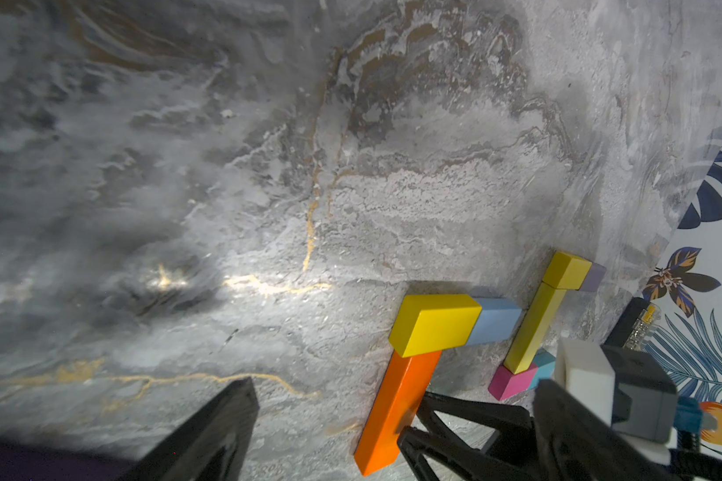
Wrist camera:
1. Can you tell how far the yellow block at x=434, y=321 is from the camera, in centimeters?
16.9 cm from the camera.
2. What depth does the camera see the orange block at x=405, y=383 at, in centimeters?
Close to 18.1 cm.
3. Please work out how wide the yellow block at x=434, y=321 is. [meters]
Around 0.033 m, I'd say.
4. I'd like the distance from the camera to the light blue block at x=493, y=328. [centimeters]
Its depth is about 21.8 cm.
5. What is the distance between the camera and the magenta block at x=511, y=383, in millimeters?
It's 291 mm away.
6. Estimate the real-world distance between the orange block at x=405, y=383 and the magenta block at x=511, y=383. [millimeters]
Looks like 164 mm.
